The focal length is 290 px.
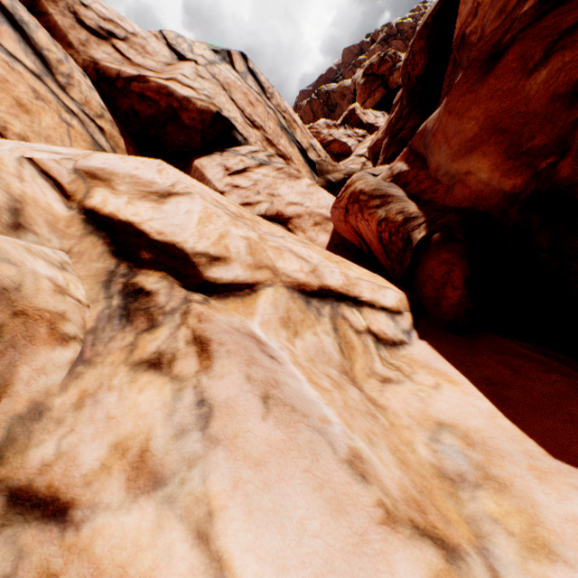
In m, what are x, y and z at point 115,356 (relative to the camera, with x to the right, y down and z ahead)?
(-2.08, 0.80, 3.46)

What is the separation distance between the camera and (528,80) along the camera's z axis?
4.80 meters

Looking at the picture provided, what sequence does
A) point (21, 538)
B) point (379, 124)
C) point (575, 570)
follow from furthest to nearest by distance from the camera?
point (379, 124) > point (21, 538) > point (575, 570)

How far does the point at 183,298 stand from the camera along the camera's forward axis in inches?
163

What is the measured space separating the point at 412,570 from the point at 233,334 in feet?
8.56

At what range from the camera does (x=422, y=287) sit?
5902mm

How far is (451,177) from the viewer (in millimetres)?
6688

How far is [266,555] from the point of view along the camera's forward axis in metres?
1.85

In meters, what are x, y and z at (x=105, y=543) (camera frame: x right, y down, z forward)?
(-1.26, 1.75, 1.98)

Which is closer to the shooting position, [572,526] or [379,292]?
[572,526]

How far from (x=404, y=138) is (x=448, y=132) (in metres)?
8.72

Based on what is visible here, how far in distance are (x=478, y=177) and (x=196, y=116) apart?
12.5m

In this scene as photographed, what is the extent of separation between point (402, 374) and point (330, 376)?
116 cm

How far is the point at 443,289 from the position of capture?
17.2 feet

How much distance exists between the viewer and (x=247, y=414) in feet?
8.62

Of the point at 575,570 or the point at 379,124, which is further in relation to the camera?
the point at 379,124

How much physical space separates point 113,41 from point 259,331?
17.7m

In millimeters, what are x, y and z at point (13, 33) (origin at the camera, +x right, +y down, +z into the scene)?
(-8497, -7883, 8930)

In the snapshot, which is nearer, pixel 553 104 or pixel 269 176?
pixel 553 104

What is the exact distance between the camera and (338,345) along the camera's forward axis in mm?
4477

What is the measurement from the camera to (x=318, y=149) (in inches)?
938

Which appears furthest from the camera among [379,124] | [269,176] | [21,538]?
[379,124]

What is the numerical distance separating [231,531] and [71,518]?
1.21 metres
